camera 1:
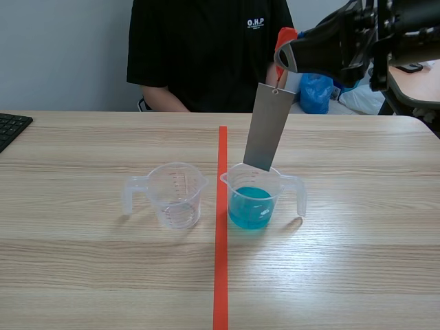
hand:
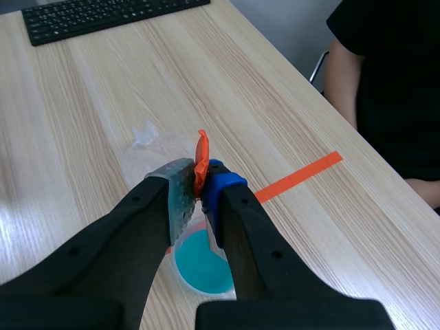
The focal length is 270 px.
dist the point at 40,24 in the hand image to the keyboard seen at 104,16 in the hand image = 5.2 inches
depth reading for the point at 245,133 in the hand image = 19.0 inches
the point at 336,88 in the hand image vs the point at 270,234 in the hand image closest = the point at 270,234 in the hand image
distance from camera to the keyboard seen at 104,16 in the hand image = 23.8 inches
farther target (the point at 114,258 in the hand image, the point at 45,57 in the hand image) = the point at 45,57 in the hand image
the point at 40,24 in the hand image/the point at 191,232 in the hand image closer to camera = the point at 191,232 in the hand image
